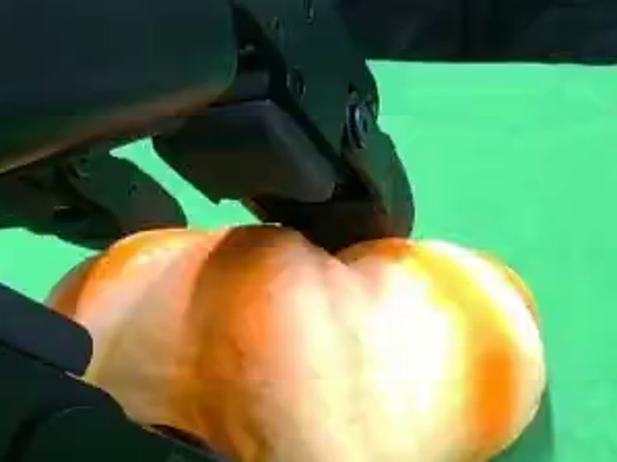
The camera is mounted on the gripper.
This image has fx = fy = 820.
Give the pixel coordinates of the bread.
column 345, row 364

